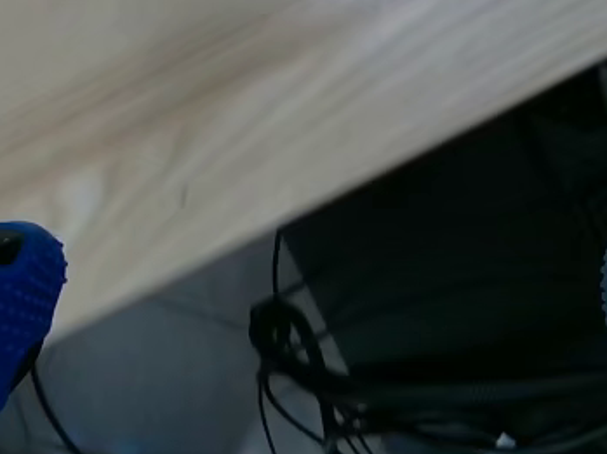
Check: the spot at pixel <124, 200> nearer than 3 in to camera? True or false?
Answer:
False
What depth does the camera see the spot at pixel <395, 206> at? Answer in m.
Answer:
The depth is 0.399 m.
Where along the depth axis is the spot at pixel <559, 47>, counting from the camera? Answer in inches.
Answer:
I'd say 6.9 in.
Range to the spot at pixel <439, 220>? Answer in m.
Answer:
Approximately 0.399 m.
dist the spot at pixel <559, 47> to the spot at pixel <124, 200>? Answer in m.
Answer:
They're about 0.118 m apart.
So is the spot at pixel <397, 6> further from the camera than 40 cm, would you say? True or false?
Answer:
False
